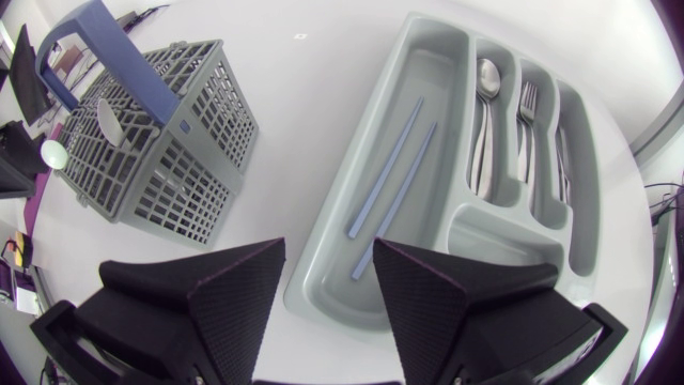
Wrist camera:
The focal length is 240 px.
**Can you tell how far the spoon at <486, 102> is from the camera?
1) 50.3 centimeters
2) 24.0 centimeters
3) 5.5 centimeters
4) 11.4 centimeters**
2

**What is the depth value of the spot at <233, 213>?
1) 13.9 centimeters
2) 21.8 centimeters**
2

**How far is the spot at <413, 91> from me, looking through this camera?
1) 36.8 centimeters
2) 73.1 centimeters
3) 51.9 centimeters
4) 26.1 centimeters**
4

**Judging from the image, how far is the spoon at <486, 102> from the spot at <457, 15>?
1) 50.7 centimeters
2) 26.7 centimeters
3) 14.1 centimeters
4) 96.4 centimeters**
2

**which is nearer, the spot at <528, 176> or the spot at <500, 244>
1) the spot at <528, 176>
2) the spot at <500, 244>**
2

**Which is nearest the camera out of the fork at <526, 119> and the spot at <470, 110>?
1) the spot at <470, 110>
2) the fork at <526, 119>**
1

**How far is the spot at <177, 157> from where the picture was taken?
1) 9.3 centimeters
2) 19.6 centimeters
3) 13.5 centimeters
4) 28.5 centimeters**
3

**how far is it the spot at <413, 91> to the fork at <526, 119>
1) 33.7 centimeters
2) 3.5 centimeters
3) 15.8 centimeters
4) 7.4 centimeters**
3

